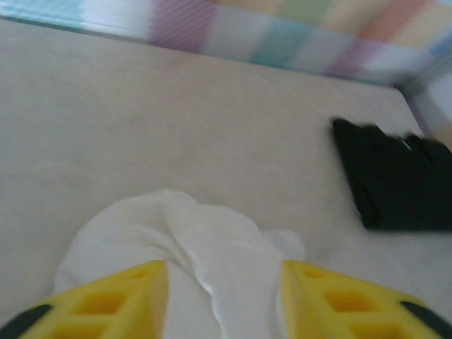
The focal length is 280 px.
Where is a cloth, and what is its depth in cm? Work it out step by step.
Position in the image: (223, 265)
Edge pixels: (78, 233), (277, 300)
Apparent span = √((277 − 78)² + (300 − 233)²) = 210 px
Physical span ≈ 21.5 cm
Distance from the camera = focal length × physical span ÷ apparent span = 280 × 21.5 ÷ 210 = 28.7 cm
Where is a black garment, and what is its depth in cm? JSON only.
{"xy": [399, 178], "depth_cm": 41.0}
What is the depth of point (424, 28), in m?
0.51
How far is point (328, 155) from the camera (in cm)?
44.3
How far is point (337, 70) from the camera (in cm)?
56.0
